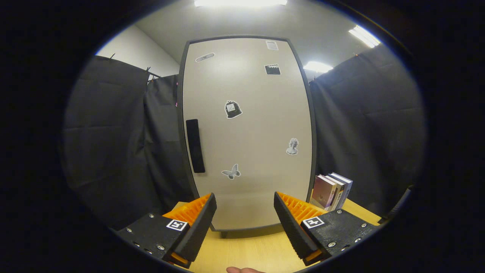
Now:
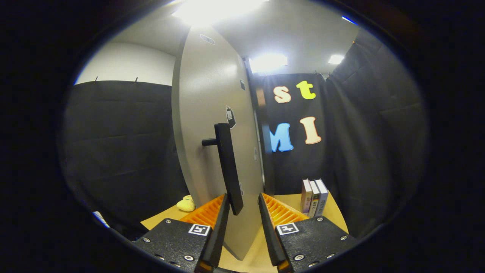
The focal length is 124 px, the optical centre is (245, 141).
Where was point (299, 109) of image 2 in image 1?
hidden
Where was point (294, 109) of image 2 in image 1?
hidden
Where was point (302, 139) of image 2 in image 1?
hidden
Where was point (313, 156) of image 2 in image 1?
hidden
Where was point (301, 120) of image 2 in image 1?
hidden
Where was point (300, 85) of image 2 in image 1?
hidden
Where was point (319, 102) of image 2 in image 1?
hidden
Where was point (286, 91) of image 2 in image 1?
hidden
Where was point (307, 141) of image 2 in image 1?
hidden
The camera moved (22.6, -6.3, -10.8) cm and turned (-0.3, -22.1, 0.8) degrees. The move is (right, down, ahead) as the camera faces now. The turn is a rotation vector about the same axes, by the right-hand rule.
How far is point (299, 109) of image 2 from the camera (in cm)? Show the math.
Same point in image 1: hidden, so can't triangulate
Depth by eye: about 110.5 cm
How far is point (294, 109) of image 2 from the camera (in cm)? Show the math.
Same point in image 1: hidden, so can't triangulate
Depth by eye: about 111.9 cm
